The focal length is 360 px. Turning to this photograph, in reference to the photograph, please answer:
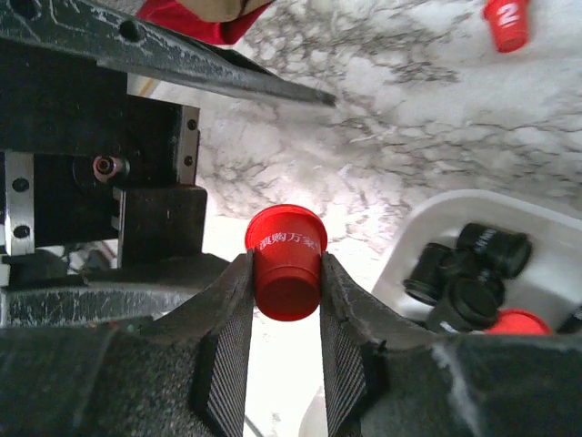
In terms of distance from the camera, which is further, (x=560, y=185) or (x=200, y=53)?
(x=560, y=185)

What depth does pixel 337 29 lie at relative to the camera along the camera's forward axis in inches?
16.57

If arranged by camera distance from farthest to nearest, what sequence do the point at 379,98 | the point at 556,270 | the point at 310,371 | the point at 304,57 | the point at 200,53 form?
the point at 304,57 > the point at 379,98 > the point at 310,371 > the point at 556,270 > the point at 200,53

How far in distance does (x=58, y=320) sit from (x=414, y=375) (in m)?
0.15

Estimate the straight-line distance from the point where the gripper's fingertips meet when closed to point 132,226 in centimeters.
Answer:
8.1

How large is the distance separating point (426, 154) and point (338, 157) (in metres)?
0.09

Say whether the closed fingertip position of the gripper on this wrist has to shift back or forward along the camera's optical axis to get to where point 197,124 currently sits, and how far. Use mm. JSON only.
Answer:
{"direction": "forward", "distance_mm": 50}

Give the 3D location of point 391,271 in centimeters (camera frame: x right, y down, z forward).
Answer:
(7.4, 3.8, 26.7)

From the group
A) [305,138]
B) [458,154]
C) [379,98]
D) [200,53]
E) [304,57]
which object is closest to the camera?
[200,53]

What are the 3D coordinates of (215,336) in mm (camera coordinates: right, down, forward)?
(-15, 22, 68)

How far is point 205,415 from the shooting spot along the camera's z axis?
0.07m

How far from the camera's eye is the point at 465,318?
8.66 inches

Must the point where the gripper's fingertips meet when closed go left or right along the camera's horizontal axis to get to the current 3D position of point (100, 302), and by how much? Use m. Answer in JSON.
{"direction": "left", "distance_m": 0.077}

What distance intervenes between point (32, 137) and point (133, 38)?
0.182 feet

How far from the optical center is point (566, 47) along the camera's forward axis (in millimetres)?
285

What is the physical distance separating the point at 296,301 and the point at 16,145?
0.397 ft

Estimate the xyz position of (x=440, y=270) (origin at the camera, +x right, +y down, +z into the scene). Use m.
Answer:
(0.106, 0.036, 0.255)

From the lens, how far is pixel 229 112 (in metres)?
0.49

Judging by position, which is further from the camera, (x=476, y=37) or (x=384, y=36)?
(x=384, y=36)

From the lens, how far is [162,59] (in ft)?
0.43

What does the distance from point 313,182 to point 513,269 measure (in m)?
0.20

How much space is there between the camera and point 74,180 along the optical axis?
0.550 ft

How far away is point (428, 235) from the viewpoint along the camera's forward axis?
0.28 m

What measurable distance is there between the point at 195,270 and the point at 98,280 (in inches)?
1.74

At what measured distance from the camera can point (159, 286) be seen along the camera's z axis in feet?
0.51

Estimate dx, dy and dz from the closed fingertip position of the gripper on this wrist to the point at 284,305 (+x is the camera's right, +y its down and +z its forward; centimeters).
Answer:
(0.3, 1.2, -2.1)
